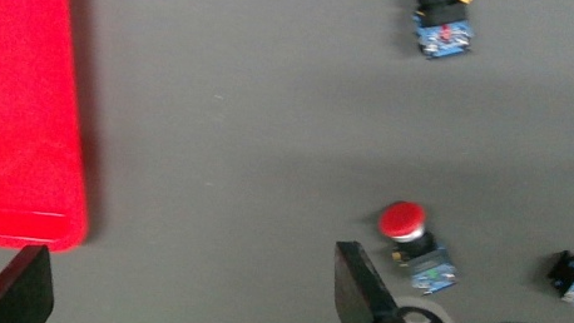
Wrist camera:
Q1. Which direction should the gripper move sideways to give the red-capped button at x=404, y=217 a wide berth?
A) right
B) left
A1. B) left

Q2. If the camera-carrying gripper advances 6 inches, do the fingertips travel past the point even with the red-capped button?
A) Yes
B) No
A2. B) No

